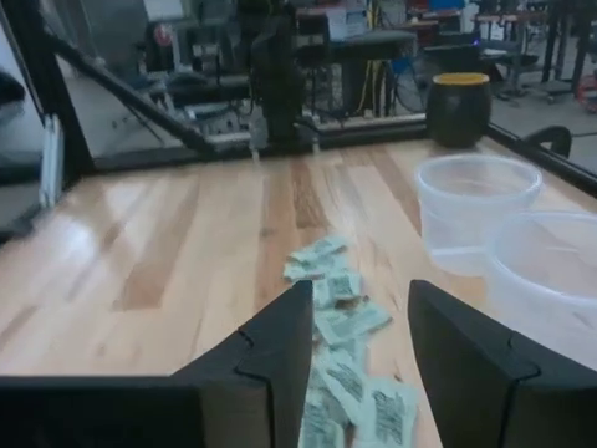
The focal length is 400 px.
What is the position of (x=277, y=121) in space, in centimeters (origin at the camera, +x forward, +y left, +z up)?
(72.0, 3.4, 18.0)

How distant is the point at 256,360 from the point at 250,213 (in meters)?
0.478

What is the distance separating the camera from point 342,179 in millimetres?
608

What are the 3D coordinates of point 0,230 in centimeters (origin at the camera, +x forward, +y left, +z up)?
(54.9, 38.4, -0.9)

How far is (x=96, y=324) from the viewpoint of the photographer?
37.0 centimetres

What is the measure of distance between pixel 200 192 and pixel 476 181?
397 millimetres

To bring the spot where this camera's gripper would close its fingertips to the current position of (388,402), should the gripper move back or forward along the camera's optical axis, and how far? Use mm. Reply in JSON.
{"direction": "forward", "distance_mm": 151}

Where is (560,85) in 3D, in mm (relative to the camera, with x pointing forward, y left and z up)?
(3483, -2337, 1238)

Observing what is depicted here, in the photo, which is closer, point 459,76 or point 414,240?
point 414,240

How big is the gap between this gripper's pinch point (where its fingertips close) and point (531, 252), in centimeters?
23.0

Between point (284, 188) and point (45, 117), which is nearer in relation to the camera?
point (284, 188)

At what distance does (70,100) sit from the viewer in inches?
27.86

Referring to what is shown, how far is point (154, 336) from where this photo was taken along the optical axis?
1.133ft

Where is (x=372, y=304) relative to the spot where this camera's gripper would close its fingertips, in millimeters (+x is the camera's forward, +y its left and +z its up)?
(238, -47, -49)

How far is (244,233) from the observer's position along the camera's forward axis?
1.619 feet

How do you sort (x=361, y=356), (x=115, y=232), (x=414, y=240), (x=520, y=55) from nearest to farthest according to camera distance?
(x=361, y=356)
(x=414, y=240)
(x=115, y=232)
(x=520, y=55)

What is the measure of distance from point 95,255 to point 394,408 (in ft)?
1.248

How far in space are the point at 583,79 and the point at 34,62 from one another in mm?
4060

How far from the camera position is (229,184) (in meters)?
0.640

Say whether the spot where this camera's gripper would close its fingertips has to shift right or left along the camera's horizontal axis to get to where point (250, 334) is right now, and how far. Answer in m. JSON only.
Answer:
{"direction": "left", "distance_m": 0.026}

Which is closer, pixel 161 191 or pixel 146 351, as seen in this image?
pixel 146 351

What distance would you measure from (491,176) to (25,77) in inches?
27.89

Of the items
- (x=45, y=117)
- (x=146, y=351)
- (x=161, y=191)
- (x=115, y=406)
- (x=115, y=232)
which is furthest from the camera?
(x=45, y=117)

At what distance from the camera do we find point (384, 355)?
299 mm

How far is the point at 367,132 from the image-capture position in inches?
29.66

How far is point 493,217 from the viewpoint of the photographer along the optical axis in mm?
318

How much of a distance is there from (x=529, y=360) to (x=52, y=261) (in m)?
0.524
